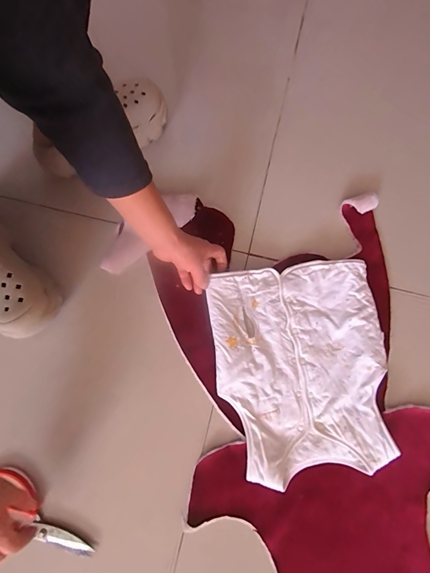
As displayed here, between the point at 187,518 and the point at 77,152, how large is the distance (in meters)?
0.51

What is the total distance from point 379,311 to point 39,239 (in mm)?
607

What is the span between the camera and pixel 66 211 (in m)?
0.59

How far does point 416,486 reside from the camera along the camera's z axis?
18.72 inches

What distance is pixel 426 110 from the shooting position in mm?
1132

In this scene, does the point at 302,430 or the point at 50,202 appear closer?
the point at 302,430

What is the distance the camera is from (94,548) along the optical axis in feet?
1.52

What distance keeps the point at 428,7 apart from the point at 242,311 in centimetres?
123.1

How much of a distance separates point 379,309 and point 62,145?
51.8 cm

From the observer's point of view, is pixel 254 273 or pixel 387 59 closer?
pixel 254 273

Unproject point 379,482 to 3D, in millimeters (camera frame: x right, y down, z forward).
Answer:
(250, 297, 477)

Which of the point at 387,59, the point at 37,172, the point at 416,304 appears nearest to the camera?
the point at 416,304

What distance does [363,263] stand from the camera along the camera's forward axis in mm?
537

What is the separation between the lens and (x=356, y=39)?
1.20 metres

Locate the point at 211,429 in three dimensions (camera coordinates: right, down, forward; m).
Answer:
(-0.006, 0.233, 0.510)

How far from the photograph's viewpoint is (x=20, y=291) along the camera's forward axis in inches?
18.79

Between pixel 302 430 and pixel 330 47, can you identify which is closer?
pixel 302 430

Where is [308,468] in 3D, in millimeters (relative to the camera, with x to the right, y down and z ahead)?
(144, 280, 483)

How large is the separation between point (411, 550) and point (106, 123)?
26.92 inches

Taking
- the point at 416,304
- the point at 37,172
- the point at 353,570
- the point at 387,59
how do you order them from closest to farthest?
the point at 353,570 < the point at 416,304 < the point at 37,172 < the point at 387,59

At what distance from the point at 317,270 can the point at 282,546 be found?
0.42 meters

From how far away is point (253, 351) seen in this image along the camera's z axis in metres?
0.51

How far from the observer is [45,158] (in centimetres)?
54.6
